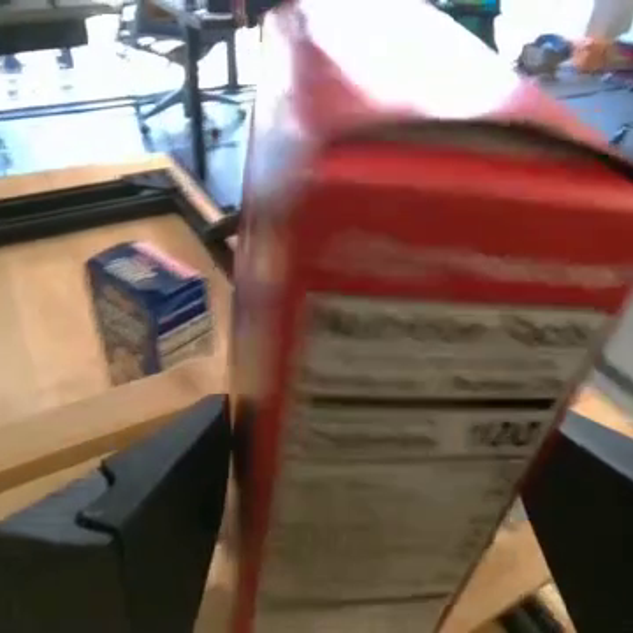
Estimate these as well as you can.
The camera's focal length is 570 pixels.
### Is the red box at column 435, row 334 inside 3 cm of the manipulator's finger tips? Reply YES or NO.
NO

